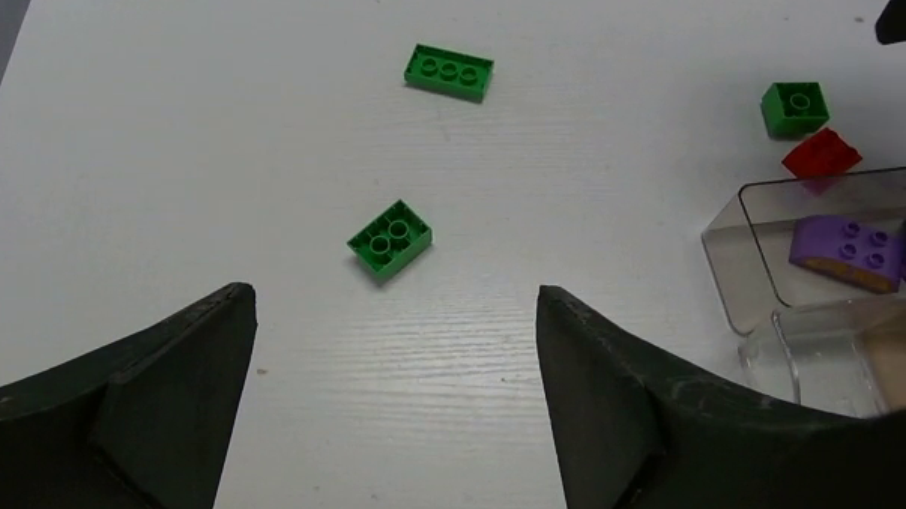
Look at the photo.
Input: Give the along-axis distance from the fingertip plane to the green lego at <449, 72>.
Output: 30 centimetres
Input: Lateral shift needed to align the end effector with the green lego at <449, 72>?
Output: Right: 3 centimetres
Input: If the end effector travels 7 centimetres straight along where it's pointed, does it stop short of the green brick at <397, 237>? (yes/no)
Output: Yes
